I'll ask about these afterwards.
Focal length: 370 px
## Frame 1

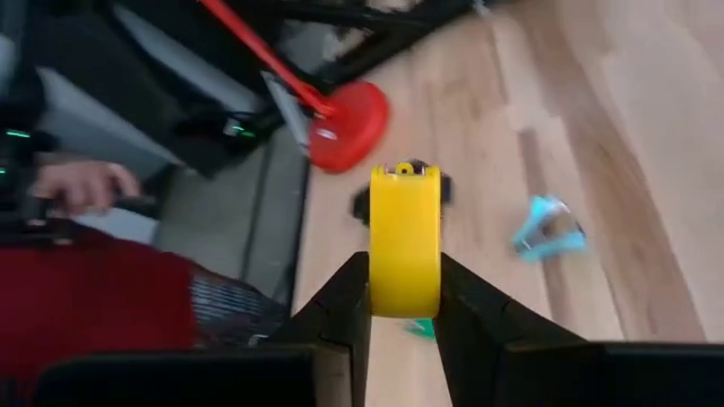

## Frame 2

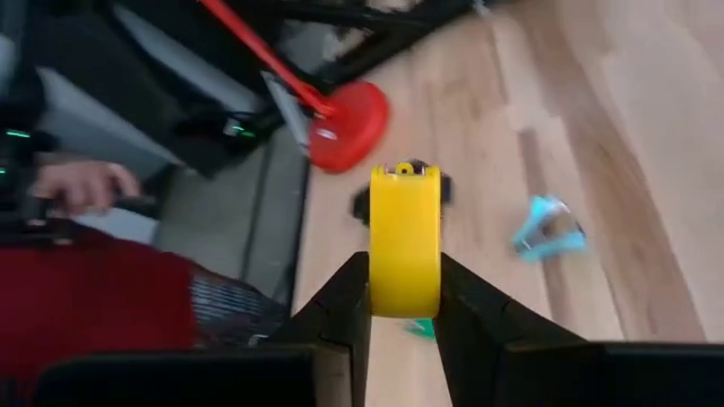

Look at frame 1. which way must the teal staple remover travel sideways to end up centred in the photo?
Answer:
Left
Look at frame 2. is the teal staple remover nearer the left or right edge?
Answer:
Right
